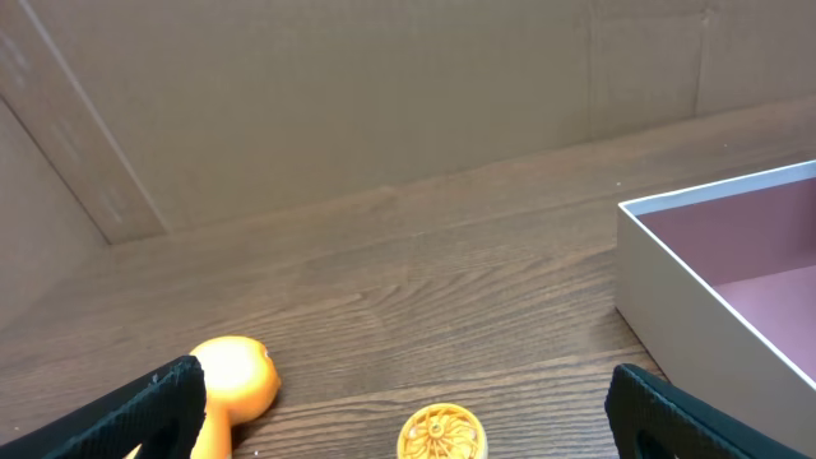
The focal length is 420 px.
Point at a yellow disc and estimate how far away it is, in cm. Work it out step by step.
Position in the image: (443, 431)
Endpoints: (400, 430), (483, 430)
Apparent span = 483 − 400 = 83 px
Physical span ≈ 4.8 cm
Distance from the camera = focal length × physical span / apparent span = 420 × 4.8 / 83 = 24.3 cm
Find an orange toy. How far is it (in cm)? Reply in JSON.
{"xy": [242, 381], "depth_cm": 27.9}
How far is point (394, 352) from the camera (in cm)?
32.9
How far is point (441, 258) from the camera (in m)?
0.425
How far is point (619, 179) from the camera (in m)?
0.483
